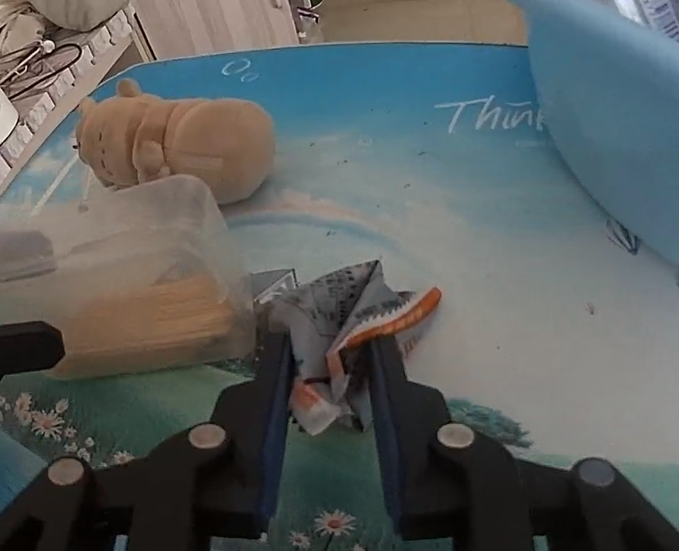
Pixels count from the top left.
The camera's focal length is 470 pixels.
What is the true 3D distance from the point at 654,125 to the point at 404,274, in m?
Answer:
0.097
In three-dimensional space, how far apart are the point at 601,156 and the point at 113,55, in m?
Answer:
0.924
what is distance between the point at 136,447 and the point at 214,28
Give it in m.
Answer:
1.024
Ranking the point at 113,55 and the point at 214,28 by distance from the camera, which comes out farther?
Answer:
point at 214,28
